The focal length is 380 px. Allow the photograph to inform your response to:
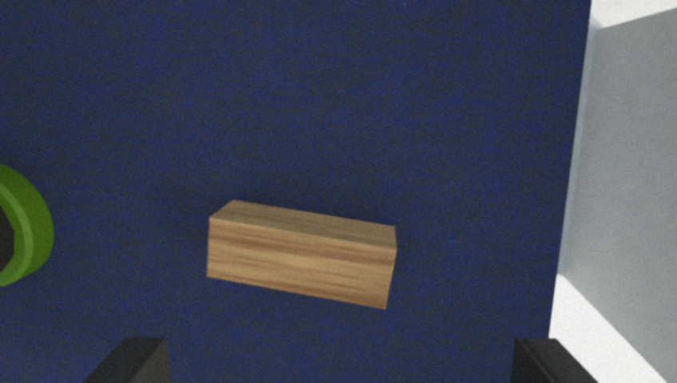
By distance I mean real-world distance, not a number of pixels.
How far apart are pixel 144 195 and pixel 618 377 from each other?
127.9 cm

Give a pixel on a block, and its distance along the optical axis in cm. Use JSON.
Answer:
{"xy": [302, 252], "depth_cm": 21.3}

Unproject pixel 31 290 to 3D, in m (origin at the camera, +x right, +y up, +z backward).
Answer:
(-0.234, -0.076, -0.289)

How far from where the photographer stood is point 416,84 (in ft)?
0.723

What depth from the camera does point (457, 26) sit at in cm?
21.0

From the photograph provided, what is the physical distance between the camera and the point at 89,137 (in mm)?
251

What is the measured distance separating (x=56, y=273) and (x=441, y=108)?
0.979ft

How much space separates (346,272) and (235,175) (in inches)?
3.83

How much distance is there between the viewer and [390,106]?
225 millimetres

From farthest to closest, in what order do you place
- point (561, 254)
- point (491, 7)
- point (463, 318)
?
point (561, 254)
point (463, 318)
point (491, 7)

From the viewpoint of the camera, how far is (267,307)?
10.64 inches

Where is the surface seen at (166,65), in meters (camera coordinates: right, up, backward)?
(-0.106, 0.078, -0.233)

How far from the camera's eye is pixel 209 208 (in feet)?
0.837

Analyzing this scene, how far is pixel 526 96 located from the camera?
216mm

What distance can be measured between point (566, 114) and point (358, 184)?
4.97 inches

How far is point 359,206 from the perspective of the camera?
243 millimetres

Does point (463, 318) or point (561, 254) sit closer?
point (463, 318)
